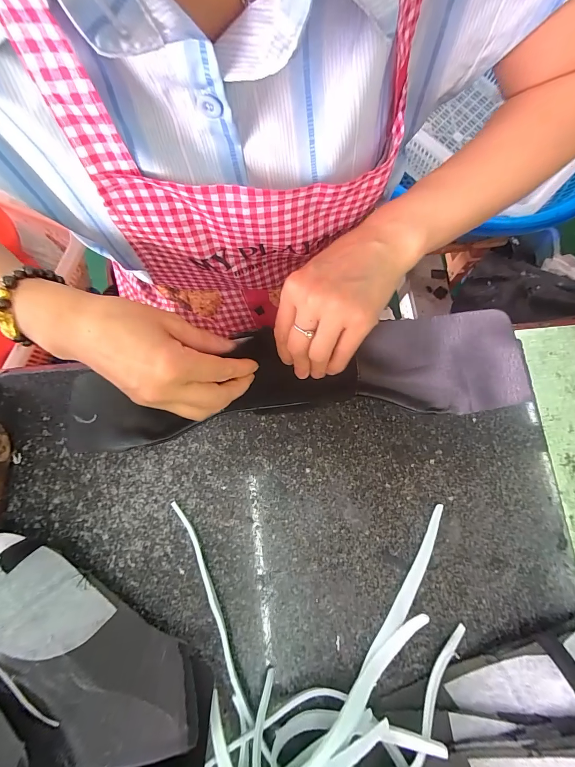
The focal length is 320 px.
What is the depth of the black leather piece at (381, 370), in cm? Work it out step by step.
Edge pixels: (68, 404), (523, 355)
Actual span ~ 36.2 cm
Span in the image = sqrt((523 - 68)**2 + (404 - 355)**2) = 458 px
Depth = focal length * actual span / span in the image = 320 * 36.2 / 458 = 25.3 cm
